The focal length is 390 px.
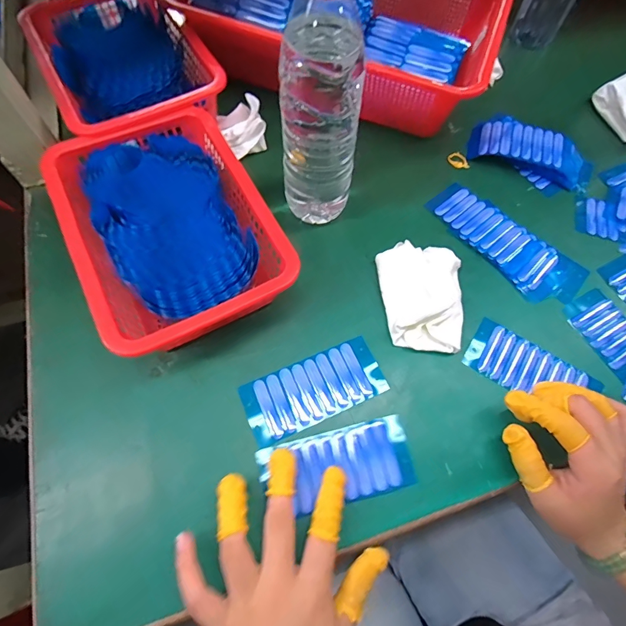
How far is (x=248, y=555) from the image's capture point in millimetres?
266

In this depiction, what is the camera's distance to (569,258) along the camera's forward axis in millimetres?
401

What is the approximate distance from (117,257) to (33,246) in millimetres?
131

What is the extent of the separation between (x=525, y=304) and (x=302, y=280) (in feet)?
0.720

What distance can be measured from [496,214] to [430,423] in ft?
0.782

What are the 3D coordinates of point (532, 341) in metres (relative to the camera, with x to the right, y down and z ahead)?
(0.209, 0.027, 0.364)

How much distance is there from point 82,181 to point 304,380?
0.263 meters

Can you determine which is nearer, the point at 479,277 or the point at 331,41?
the point at 331,41

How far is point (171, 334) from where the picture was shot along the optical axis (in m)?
0.292

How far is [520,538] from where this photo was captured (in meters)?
0.431

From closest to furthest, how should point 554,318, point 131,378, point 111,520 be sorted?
point 111,520, point 131,378, point 554,318

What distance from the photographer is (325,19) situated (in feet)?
0.893

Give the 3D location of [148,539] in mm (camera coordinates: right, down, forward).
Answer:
(-119, 163, 291)

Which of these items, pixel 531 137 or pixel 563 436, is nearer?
pixel 563 436

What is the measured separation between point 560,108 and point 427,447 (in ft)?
1.707

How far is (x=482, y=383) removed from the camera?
34.4cm

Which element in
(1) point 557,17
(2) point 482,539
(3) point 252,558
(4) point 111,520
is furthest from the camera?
(1) point 557,17

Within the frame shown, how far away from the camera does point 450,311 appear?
0.346 m

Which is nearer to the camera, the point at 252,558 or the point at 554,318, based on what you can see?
the point at 252,558

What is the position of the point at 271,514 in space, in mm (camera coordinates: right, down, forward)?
(-29, 141, 279)

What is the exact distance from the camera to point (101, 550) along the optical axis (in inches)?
11.27

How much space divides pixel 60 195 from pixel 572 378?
47.9 cm

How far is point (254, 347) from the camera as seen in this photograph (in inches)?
13.81
